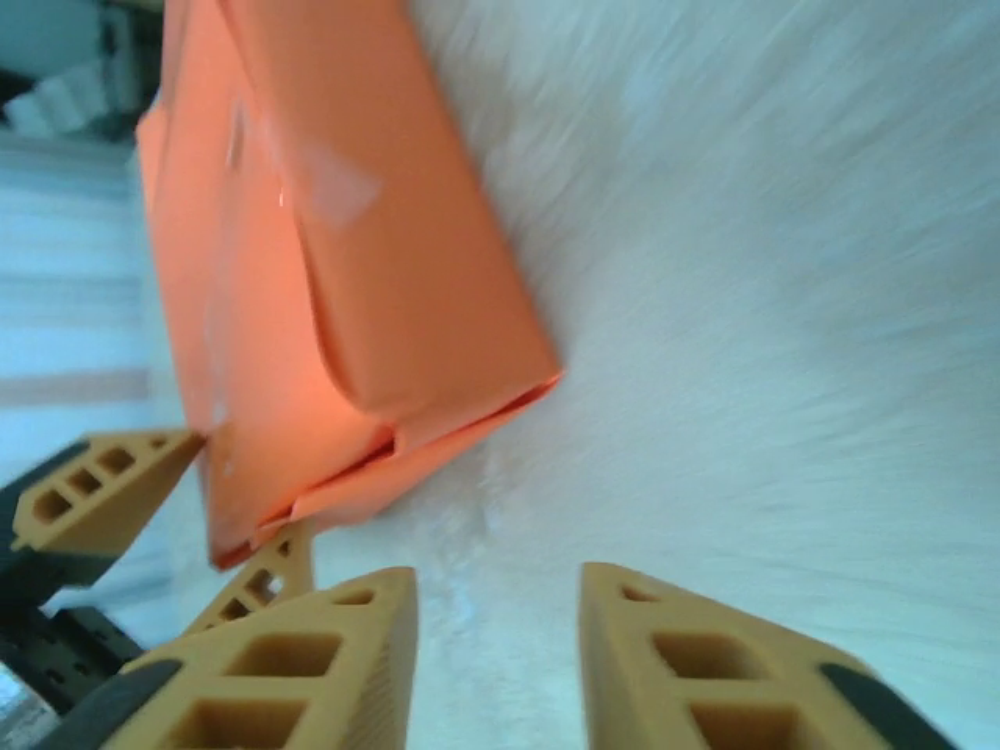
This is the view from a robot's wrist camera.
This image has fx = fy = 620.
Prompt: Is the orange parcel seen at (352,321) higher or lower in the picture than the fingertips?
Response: The orange parcel seen at (352,321) is higher in the picture.

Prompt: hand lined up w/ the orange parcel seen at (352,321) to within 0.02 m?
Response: nope

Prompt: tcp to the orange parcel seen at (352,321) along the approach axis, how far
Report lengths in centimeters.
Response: About 6.8 cm, forward only.

